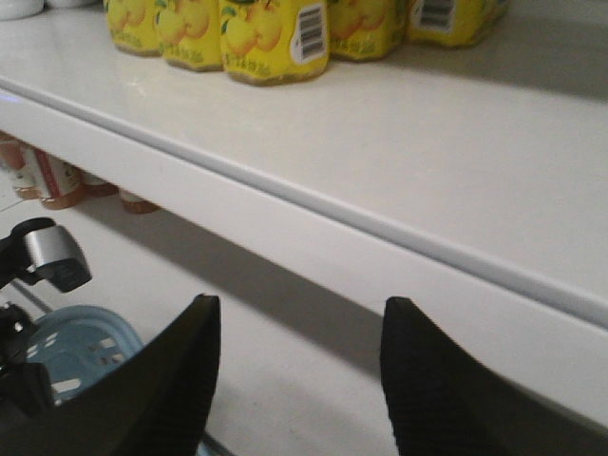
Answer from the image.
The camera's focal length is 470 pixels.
The scene depth at the spot at pixel 123,328 is 14.8 in.
Comparing how far the spot at pixel 52,181 and the spot at pixel 307,44 are from the camera, the nearer is the spot at pixel 307,44.
Along the camera's viewing axis, the spot at pixel 410,143 is 9.1 in out.
The spot at pixel 13,392 and the spot at pixel 210,374 differ in depth, and the closer of them is the spot at pixel 210,374.
The estimated depth of the spot at pixel 413,364 from the camera is 3.7 in.
The 3D distance between the spot at pixel 410,143 and the spot at pixel 123,328 comes to 10.8 in.
Measured in 3D, the distance from the spot at pixel 13,392 to the spot at pixel 210,374 is 8.6 in.
